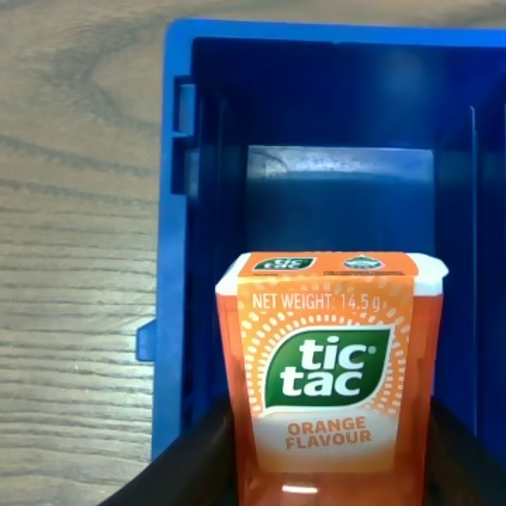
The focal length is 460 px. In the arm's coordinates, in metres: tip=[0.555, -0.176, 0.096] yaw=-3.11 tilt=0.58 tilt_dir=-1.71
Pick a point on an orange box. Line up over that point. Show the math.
Orange box: pixel (335, 368)
Spot straight below the gripper: (323, 422)
Gap right in the picture ≈ 0.000 m
Gap up in the picture ≈ 0.015 m
Picture right, in the arm's axes = (cos(yaw), sin(yaw)) = (cos(-3.11), sin(-3.11)) = (-1.000, -0.032)
Picture up, in the arm's axes = (-sin(yaw), cos(yaw)) = (0.032, -1.000)
Move = gap right · picture right + gap up · picture up = 0.000 · (-1.000, -0.032) + 0.015 · (0.032, -1.000) = (0.000, -0.015) m
Target = tip + move = (0.555, -0.176) + (0.000, -0.015) = (0.555, -0.191) m
Length of the move = √(0.000² + (-0.015)²) = 0.015 m
Lined up before moving (within 0.02 m)? 0.015 < 0.02, so yes
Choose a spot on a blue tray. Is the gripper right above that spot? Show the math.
Blue tray: pixel (170, 253)
Spot straight below the gripper: (323, 422)
Gap right in the picture ≈ -0.037 m
Gap up in the picture ≈ 0.036 m
Picture right, in the arm's axes = (cos(yaw), sin(yaw)) = (cos(-3.11), sin(-3.11)) = (-1.000, -0.032)
Picture up, in the arm's axes = (-sin(yaw), cos(yaw)) = (0.032, -1.000)
Move = gap right · picture right + gap up · picture up = -0.037 · (-1.000, -0.032) + 0.036 · (0.032, -1.000) = (0.038, -0.035) m
Target = tip + move = (0.555, -0.176) + (0.038, -0.035) = (0.593, -0.211) m
Length of the move = √(0.038² + (-0.035)²) = 0.052 m
Lined up (within 0.02 m)? 0.052 ≥ 0.02, so no
